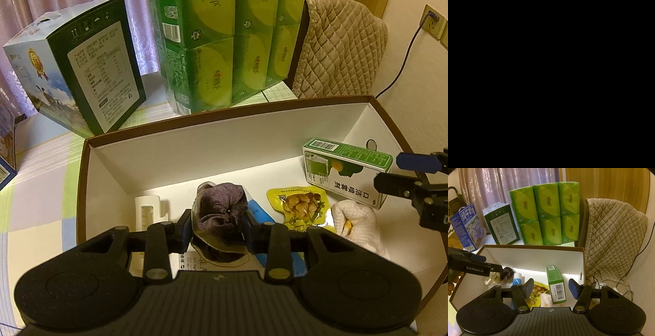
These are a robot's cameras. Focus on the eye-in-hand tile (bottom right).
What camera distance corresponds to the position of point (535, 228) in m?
0.361

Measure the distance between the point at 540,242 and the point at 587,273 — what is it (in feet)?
1.273

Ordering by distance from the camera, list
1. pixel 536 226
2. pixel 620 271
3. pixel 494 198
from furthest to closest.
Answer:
pixel 494 198 > pixel 620 271 > pixel 536 226

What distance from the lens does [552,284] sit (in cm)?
18.2

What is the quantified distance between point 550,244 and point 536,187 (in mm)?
248

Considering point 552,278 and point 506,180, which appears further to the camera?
point 506,180

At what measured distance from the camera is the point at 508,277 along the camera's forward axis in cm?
30.5

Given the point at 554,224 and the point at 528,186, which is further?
the point at 554,224

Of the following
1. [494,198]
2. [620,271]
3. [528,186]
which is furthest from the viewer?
[494,198]

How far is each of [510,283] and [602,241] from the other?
0.464 metres

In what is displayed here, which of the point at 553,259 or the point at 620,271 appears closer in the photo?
the point at 553,259

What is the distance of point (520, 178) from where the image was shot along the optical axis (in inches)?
36.19

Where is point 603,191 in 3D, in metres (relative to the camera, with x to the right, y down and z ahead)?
(0.248, -0.315, 0.335)

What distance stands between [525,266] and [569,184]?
13.17 inches

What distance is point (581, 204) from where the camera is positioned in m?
0.387

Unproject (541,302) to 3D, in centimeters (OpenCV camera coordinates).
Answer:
(-2.5, 11.4, 23.0)

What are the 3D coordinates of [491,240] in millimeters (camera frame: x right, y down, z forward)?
(-397, -116, 546)

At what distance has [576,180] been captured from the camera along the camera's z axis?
325mm

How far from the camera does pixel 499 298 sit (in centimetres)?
6.4

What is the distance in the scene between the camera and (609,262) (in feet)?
1.798

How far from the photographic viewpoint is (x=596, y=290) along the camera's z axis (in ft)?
0.274

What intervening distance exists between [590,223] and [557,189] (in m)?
0.223

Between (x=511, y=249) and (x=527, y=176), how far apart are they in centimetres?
123.8
